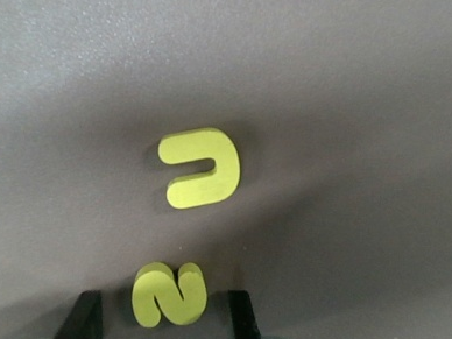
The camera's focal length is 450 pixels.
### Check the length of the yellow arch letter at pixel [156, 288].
approx. 24 mm

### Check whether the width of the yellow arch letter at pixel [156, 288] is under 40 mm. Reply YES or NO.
YES

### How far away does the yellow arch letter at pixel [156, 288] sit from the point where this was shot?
approx. 148 mm

